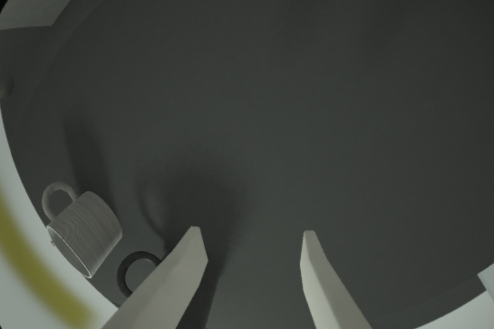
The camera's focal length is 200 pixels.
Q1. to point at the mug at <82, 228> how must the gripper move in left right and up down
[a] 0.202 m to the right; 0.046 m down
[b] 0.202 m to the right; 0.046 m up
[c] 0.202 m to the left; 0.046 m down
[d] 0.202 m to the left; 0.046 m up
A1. [c] 0.202 m to the left; 0.046 m down

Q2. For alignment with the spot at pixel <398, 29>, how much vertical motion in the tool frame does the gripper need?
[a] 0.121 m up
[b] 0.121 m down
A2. [a] 0.121 m up

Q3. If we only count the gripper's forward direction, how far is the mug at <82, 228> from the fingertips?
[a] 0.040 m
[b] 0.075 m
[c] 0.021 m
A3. [a] 0.040 m

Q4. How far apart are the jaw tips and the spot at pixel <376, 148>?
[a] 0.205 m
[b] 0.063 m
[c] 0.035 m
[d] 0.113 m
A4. [d] 0.113 m

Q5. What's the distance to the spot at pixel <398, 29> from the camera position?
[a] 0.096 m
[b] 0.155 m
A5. [a] 0.096 m

